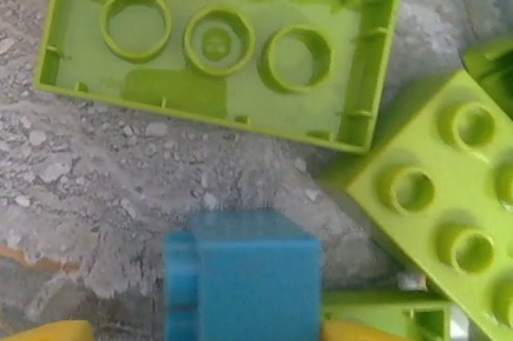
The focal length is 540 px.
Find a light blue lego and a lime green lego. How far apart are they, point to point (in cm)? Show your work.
Light blue lego: at (246, 267), depth ≈ 8.4 cm
Lime green lego: at (169, 28), depth ≈ 10.1 cm
Offset across the image ≈ 4.3 cm
Depth offset = 10.1 − 8.4 = 1.7 cm
Distance = √(offset across the image² + depth offset²) = √(4.3² + 1.7²) = 4.6 cm
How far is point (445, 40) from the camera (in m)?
0.118
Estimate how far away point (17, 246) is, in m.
0.112
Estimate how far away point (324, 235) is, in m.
0.117
